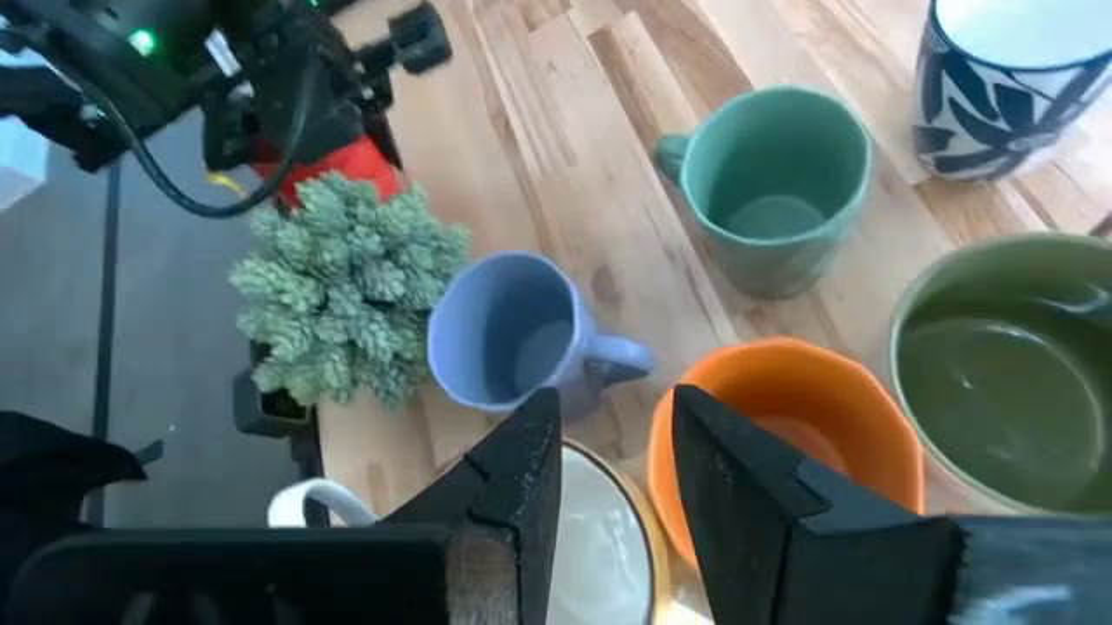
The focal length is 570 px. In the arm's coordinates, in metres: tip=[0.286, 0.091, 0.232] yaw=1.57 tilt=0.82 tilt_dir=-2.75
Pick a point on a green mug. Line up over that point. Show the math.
Green mug: pixel (770, 164)
Spot straight below the gripper: (751, 496)
Offset right in the image ≈ 0.036 m
Offset up in the image ≈ 0.183 m
Image right, in the arm's axes = (cos(yaw), sin(yaw)) = (cos(1.57), sin(1.57)) = (0.001, 1.000)
Image up, in the arm's axes = (-sin(yaw), cos(yaw)) = (-1.000, 0.001)
Move = offset right · image right + offset up · image up = 0.036 · (0.001, 1.000) + 0.183 · (-1.000, 0.001) = (-0.183, 0.036) m
Goal = tip + move = (0.286, 0.091) + (-0.183, 0.036) = (0.103, 0.127) m
Length of the move = √((-0.183)² + 0.036²) = 0.187 m
Lined up already (within 0.02 m)? 0.187 ≥ 0.02, so no
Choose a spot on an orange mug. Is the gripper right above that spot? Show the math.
Orange mug: pixel (796, 388)
Spot straight below the gripper: (751, 496)
Offset right in the image ≈ 0.031 m
Offset up in the image ≈ 0.034 m
Image right, in the arm's axes = (cos(yaw), sin(yaw)) = (cos(1.57), sin(1.57)) = (0.001, 1.000)
Image up, in the arm's axes = (-sin(yaw), cos(yaw)) = (-1.000, 0.001)
Move = offset right · image right + offset up · image up = 0.031 · (0.001, 1.000) + 0.034 · (-1.000, 0.001) = (-0.034, 0.031) m
Goal = tip + move = (0.286, 0.091) + (-0.034, 0.031) = (0.252, 0.122) m
Length of the move = √((-0.034)² + 0.031²) = 0.046 m
Lined up (within 0.02 m)? 0.046 ≥ 0.02, so no
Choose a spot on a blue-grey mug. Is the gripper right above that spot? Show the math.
Blue-grey mug: pixel (518, 341)
Spot straight below the gripper: (751, 496)
Offset right in the image ≈ -0.137 m
Offset up in the image ≈ 0.102 m
Image right, in the arm's axes = (cos(yaw), sin(yaw)) = (cos(1.57), sin(1.57)) = (0.001, 1.000)
Image up, in the arm's axes = (-sin(yaw), cos(yaw)) = (-1.000, 0.001)
Move = offset right · image right + offset up · image up = -0.137 · (0.001, 1.000) + 0.102 · (-1.000, 0.001) = (-0.102, -0.137) m
Goal = tip + move = (0.286, 0.091) + (-0.102, -0.137) = (0.184, -0.046) m
Length of the move = √((-0.102)² + (-0.137)²) = 0.171 m
Lined up (within 0.02 m)? 0.171 ≥ 0.02, so no
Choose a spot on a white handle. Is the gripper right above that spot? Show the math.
White handle: pixel (318, 488)
Spot straight below the gripper: (751, 496)
Offset right in the image ≈ -0.183 m
Offset up in the image ≈ -0.001 m
Image right, in the arm's axes = (cos(yaw), sin(yaw)) = (cos(1.57), sin(1.57)) = (0.001, 1.000)
Image up, in the arm's axes = (-sin(yaw), cos(yaw)) = (-1.000, 0.001)
Move = offset right · image right + offset up · image up = -0.183 · (0.001, 1.000) + (-0.001) · (-1.000, 0.001) = (0.001, -0.183) m
Goal = tip + move = (0.286, 0.091) + (0.001, -0.183) = (0.287, -0.092) m
Length of the move = √(0.001² + (-0.183)²) = 0.183 m
Lined up (within 0.02 m)? 0.183 ≥ 0.02, so no
